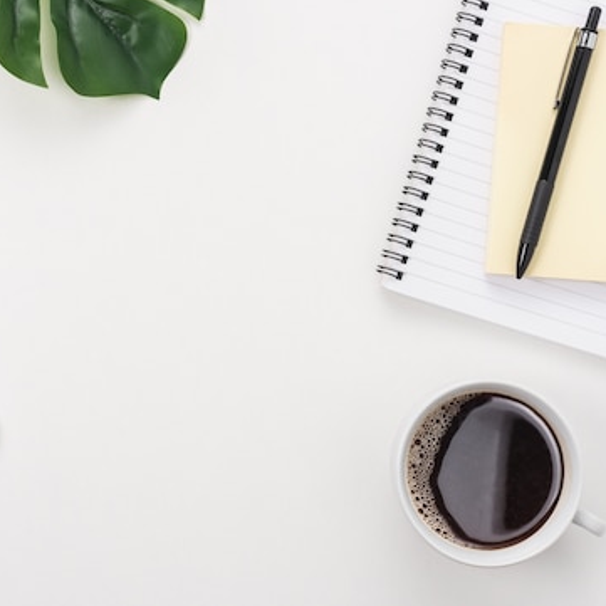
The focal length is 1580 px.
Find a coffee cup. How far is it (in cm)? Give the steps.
Location: (491, 474)
Edges: (405, 425), (600, 534)
Apparent size = √((600 − 405)² + (534 − 425)²) = 223 px
Actual size ≈ 10.8 cm
Depth = focal length × actual size / apparent size = 1580 × 10.8 / 223 = 76.5 cm
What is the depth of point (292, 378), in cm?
79.7
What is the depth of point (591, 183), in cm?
78.4
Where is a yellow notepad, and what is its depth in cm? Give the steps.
Location: (588, 161)
Edges: (571, 27), (571, 276)
Apparent size = 276 − 27 = 249 px
Actual size ≈ 12.3 cm
Depth = focal length × actual size / apparent size = 1580 × 12.3 / 249 = 78.0 cm
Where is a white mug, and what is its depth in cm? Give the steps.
Location: (554, 516)
Edges: (403, 432), (600, 534)
Apparent size = √((600 − 403)² + (534 − 432)²) = 222 px
Actual size ≈ 10.4 cm
Depth = focal length × actual size / apparent size = 1580 × 10.4 / 222 = 74.0 cm
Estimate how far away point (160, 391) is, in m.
0.800
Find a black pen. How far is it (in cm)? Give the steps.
Location: (558, 136)
Edges: (517, 277), (595, 5)
Apparent size = √((595 − 517)² + (277 − 5)²) = 283 px
Actual size ≈ 13.8 cm
Depth = focal length × actual size / apparent size = 1580 × 13.8 / 283 = 77.0 cm
